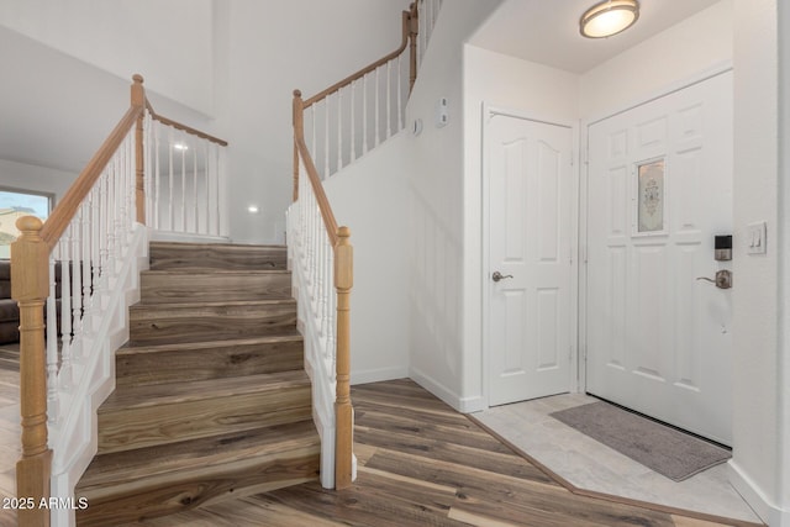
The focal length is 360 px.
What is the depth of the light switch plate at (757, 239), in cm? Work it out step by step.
Edges: (756, 222), (756, 254)
Physical size ~ 12.6 cm
Apparent size = 254 - 222 = 32 px
Depth = focal length * physical size / apparent size = 360 * 12.6 / 32 = 141.8 cm
